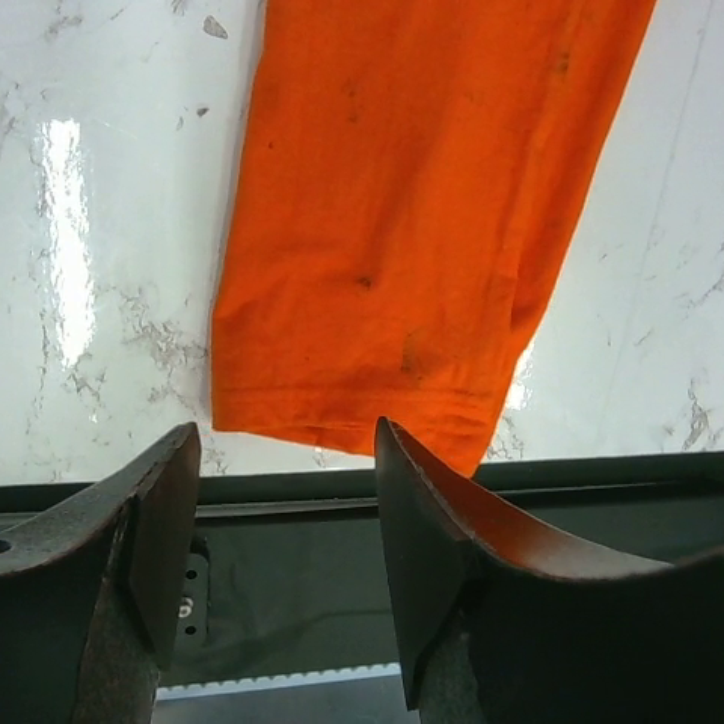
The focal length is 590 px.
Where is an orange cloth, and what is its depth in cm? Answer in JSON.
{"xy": [424, 136], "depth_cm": 27.1}
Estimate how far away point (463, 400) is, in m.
0.31
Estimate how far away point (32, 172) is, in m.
0.25
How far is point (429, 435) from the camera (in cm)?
31.8
